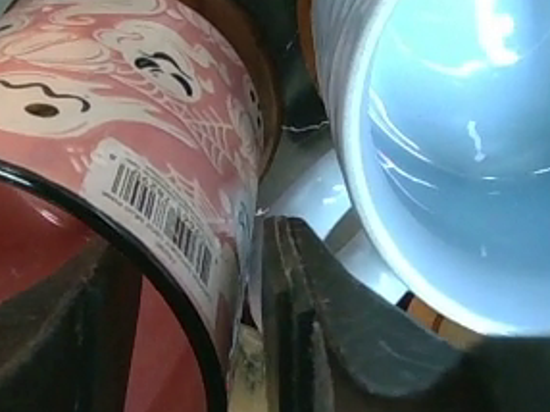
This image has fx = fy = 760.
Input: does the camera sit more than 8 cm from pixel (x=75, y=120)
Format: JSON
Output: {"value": true}
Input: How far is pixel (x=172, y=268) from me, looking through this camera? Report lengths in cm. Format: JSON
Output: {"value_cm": 10.8}
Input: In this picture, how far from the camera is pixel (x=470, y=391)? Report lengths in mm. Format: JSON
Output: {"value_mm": 37}
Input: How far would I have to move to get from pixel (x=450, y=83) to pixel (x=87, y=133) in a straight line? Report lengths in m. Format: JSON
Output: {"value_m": 0.119}
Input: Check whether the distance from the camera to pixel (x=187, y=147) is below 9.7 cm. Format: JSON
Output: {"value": false}
